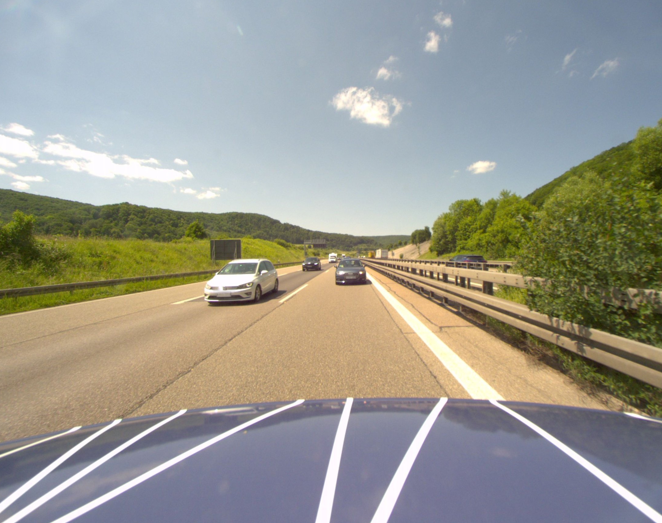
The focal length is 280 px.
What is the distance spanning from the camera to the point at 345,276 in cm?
1450

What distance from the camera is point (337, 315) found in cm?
790

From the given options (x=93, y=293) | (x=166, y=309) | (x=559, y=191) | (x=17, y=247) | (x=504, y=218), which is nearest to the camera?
(x=166, y=309)

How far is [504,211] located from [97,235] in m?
52.3

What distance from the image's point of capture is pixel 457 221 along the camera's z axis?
61.8 metres

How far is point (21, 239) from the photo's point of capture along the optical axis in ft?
50.8

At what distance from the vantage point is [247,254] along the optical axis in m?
46.0

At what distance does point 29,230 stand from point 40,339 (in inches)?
510

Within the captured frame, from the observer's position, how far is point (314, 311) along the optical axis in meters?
8.66

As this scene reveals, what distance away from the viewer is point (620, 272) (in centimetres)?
231

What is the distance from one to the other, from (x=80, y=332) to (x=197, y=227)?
199ft

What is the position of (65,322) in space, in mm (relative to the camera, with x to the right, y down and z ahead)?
(-7810, 1783, 8841)

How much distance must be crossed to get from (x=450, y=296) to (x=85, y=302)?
48.1ft

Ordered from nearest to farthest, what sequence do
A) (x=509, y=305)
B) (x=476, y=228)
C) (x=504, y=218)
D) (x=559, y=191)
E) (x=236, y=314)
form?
(x=509, y=305) < (x=236, y=314) < (x=559, y=191) < (x=504, y=218) < (x=476, y=228)

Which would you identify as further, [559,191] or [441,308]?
[559,191]

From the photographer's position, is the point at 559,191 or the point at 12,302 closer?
the point at 12,302

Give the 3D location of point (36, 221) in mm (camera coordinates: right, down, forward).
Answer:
(-15372, -2099, 15794)

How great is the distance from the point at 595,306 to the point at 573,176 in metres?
35.0

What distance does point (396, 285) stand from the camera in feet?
47.1

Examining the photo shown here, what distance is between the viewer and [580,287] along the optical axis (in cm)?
248

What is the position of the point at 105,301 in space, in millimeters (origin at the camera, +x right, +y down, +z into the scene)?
(-9952, 1788, 13129)

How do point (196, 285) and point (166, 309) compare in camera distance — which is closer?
point (166, 309)

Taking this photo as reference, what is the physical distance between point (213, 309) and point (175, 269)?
18.4m
